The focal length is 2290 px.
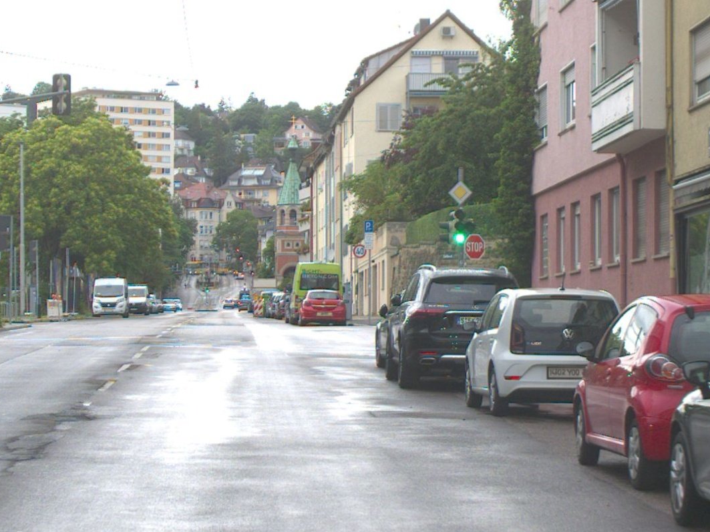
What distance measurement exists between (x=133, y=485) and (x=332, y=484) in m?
1.50

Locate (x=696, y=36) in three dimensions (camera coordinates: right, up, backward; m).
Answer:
(5.73, 3.84, -38.84)

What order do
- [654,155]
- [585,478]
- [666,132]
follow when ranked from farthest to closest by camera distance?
[654,155]
[666,132]
[585,478]

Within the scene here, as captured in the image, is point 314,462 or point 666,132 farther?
point 666,132

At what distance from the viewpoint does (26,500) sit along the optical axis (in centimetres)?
1562

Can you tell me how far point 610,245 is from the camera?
4833 cm

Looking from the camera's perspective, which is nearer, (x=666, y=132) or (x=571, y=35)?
(x=666, y=132)

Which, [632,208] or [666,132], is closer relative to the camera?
[666,132]

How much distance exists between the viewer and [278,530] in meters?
14.2

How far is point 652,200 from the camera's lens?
143ft

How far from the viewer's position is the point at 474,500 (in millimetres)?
16227

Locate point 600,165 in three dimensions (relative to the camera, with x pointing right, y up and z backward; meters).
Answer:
(5.24, 2.12, -49.24)

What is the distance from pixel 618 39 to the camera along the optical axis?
43741 mm

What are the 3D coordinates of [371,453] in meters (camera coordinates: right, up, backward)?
(0.15, -1.68, -20.59)

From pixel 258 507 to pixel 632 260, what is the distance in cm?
3116

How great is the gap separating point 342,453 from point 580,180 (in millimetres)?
32177

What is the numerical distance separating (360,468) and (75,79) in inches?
1458

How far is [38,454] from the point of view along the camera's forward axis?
1983 centimetres

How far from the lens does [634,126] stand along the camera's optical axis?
1635 inches

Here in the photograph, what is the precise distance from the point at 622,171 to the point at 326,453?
89.5 ft

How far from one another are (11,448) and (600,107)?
30452mm

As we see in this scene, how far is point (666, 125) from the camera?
128 feet

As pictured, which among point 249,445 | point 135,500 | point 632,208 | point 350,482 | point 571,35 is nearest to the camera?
point 135,500
